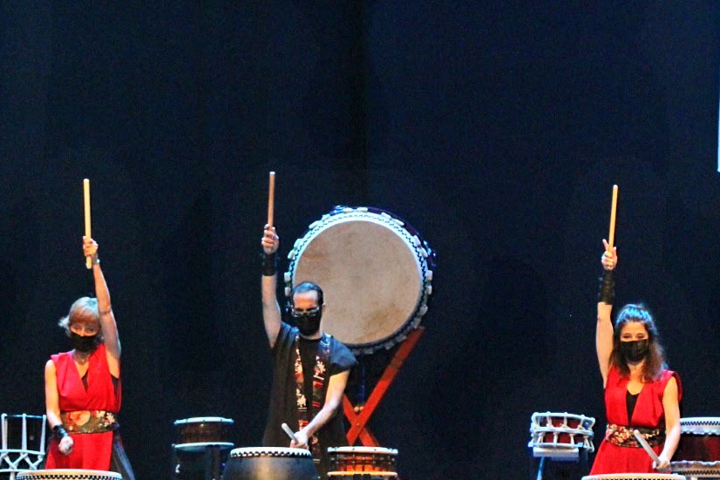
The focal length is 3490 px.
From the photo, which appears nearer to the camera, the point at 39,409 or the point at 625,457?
the point at 625,457

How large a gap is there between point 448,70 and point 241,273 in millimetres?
1661

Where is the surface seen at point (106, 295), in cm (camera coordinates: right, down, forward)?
(-87, 19, 1195)

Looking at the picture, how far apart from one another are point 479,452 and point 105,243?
2.46 metres

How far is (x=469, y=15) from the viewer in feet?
65.7

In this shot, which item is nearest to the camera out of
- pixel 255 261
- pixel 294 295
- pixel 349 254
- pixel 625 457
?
pixel 625 457

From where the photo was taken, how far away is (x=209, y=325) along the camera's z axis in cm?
1999

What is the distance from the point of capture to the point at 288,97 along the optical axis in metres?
20.0

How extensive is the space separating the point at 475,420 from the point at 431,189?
1348 millimetres

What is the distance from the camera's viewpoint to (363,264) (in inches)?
659

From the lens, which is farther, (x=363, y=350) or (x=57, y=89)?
(x=57, y=89)

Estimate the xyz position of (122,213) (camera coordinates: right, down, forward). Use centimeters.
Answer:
(-137, -15, 2005)

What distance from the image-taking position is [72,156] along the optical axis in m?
20.1

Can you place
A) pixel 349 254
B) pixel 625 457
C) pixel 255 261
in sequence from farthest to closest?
pixel 255 261 → pixel 349 254 → pixel 625 457

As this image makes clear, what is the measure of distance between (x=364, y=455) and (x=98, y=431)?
1525 mm

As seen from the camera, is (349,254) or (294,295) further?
(349,254)

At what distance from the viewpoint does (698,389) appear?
2014 centimetres

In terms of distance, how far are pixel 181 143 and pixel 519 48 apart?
6.62ft

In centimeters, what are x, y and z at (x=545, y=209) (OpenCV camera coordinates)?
(106, -17, 2003)

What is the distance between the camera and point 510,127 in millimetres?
20074

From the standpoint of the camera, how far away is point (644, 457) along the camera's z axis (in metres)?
11.8

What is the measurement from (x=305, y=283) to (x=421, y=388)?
601cm

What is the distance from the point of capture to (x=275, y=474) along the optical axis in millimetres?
12958
